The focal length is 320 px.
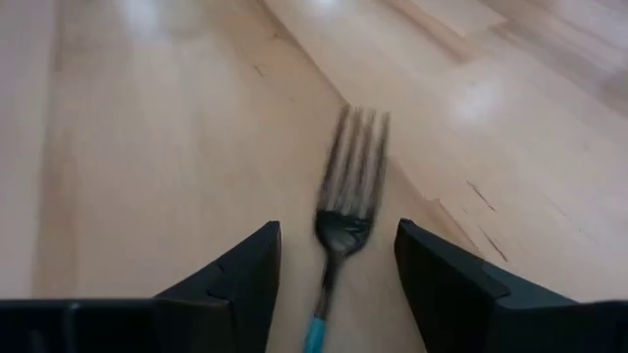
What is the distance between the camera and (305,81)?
0.168m

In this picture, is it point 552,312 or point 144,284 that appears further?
point 144,284

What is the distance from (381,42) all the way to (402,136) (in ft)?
0.260

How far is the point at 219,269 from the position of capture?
6.9cm

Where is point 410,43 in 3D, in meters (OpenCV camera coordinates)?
(0.058, -0.081, 0.189)

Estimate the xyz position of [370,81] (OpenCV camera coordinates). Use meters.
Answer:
(0.030, -0.051, 0.167)

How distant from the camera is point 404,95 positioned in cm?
16.0

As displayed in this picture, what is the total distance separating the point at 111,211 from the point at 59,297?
3.2 cm

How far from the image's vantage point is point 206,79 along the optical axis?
0.171 meters

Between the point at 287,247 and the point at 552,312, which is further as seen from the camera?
the point at 287,247

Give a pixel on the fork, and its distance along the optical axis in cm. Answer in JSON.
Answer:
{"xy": [345, 186], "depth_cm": 12.5}

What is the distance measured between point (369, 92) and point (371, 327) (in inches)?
4.37

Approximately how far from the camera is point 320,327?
0.299ft

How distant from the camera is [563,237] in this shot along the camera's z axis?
0.364 feet

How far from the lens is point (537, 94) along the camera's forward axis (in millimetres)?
158

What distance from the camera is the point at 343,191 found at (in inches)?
4.86

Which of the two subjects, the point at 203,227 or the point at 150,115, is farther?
the point at 150,115

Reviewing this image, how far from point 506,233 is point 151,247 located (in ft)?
0.413
